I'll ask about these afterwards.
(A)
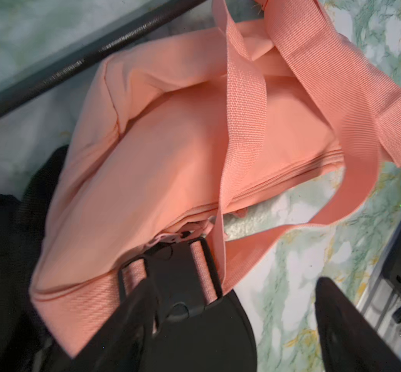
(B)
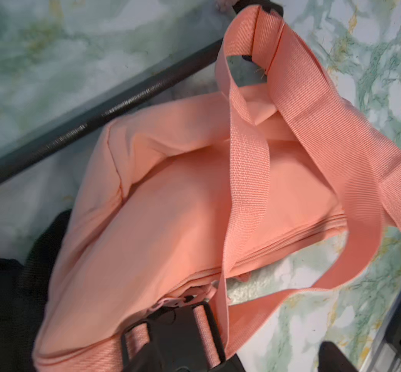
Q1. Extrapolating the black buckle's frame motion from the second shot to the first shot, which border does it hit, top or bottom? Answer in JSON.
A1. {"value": "top"}

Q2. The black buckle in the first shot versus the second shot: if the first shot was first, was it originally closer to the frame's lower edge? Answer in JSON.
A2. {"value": "no"}

